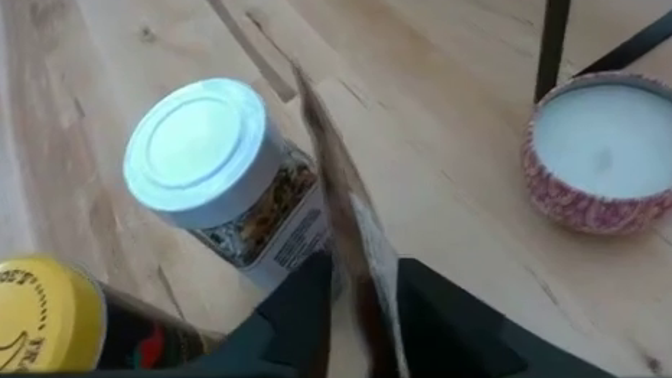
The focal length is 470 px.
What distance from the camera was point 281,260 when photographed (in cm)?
15.3

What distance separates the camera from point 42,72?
360 millimetres

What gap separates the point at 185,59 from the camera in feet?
1.049

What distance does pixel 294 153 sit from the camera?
0.476ft

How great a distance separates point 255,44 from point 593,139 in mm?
212

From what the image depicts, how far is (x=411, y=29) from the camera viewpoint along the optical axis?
0.905ft

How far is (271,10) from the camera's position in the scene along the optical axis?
0.320 metres

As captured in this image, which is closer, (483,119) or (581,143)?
(581,143)

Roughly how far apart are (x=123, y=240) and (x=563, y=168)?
22.2 centimetres

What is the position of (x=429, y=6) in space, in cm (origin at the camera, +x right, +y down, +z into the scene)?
(5.5, -10.9, 28.2)

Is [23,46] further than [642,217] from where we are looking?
Yes

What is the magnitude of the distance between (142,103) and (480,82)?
215mm

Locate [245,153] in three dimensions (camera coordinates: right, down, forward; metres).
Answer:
(-0.023, -0.009, 0.121)

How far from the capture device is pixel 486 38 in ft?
0.846

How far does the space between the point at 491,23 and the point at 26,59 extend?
35.9 centimetres

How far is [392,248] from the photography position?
0.212 meters

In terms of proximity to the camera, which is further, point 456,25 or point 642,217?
point 456,25

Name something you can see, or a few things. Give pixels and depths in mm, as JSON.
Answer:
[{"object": "white-lidded jar", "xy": [205, 149], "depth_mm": 124}]
